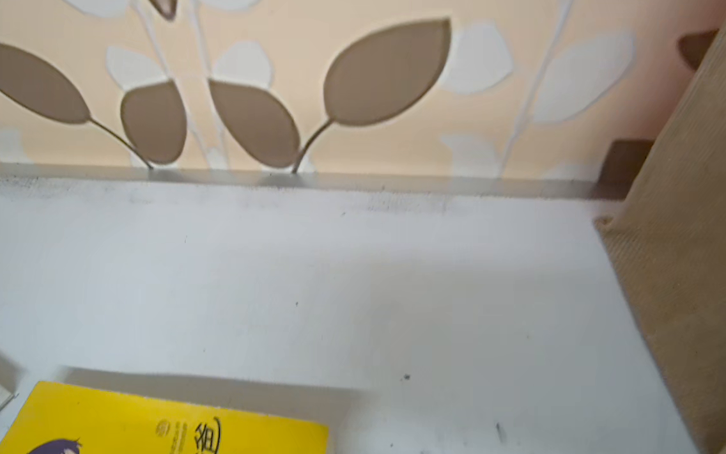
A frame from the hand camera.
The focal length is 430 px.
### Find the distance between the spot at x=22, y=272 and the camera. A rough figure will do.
~0.35 m.

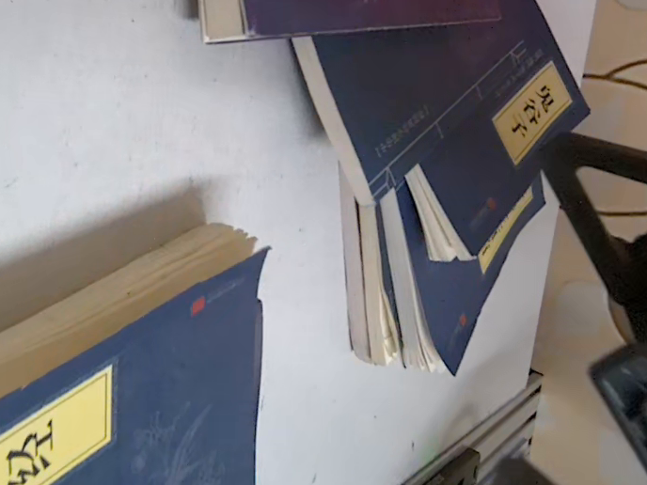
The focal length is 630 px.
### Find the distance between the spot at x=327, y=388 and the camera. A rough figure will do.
~0.39 m.

